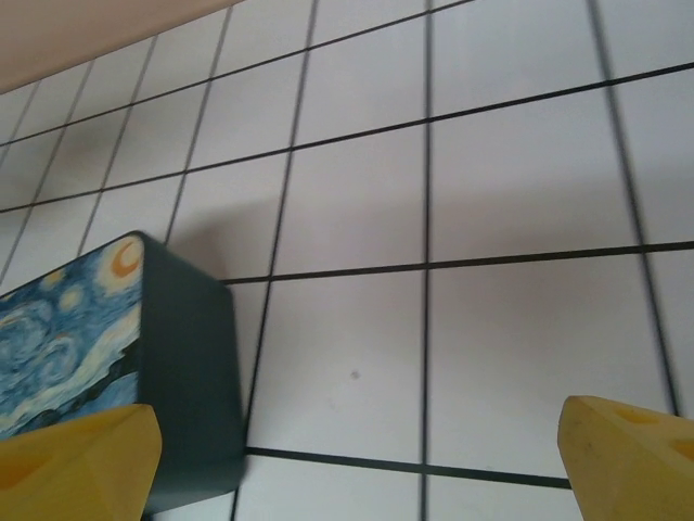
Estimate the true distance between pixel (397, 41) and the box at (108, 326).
0.265 metres

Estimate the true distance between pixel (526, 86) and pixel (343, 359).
0.191 metres

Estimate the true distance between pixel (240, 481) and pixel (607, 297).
0.202 metres

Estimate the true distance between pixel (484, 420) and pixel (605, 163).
0.142 metres

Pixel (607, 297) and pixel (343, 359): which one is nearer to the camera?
pixel (607, 297)

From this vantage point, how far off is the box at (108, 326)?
0.201 metres

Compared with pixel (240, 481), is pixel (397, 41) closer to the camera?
no

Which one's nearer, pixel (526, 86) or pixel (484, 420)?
pixel (484, 420)

